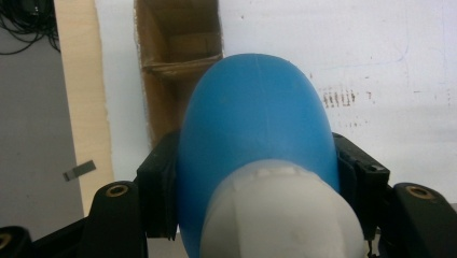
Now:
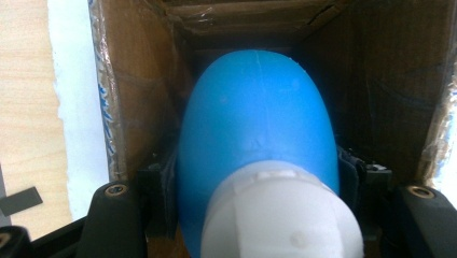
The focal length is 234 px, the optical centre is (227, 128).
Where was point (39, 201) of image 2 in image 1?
[94, 168]
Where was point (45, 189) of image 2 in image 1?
[98, 161]
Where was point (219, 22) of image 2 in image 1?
[179, 75]
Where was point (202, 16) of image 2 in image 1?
[172, 74]
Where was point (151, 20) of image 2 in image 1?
[154, 80]
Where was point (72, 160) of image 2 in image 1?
[113, 143]
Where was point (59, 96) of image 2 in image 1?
[107, 110]
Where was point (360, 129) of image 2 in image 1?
hidden
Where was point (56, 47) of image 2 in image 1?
[105, 86]
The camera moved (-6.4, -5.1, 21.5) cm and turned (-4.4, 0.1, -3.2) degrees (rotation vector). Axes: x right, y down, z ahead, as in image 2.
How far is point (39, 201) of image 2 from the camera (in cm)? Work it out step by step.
Match in image 1: (94, 168)
Lens distortion: small
With the camera's turn undone = (94, 168) rotated by (4.4, -0.1, 3.2) degrees = (93, 142)
Disparity in y = 142 - 201 = -59 px
Pixels from centre = 142 - 128 = 14 px
Depth = (focal length * move down - pixels from centre * move ahead) / disparity = (234 * (-5.1) - 14 * 21.5) / (-59) = (-1193.4 - 301) / (-59) = -1494.4 / (-59) = 25.3 cm
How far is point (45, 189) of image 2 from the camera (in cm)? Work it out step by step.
Match in image 1: (98, 161)
Lens distortion: small
With the camera's turn undone = (98, 161) rotated by (4.4, -0.1, 3.2) degrees = (97, 136)
Disparity in y = 136 - 189 = -53 px
Pixels from centre = 136 - 128 = 8 px
Depth = (focal length * move down - pixels from centre * move ahead) / disparity = (234 * (-5.1) - 8 * 21.5) / (-53) = (-1193.4 - 172) / (-53) = -1365.4 / (-53) = 25.8 cm
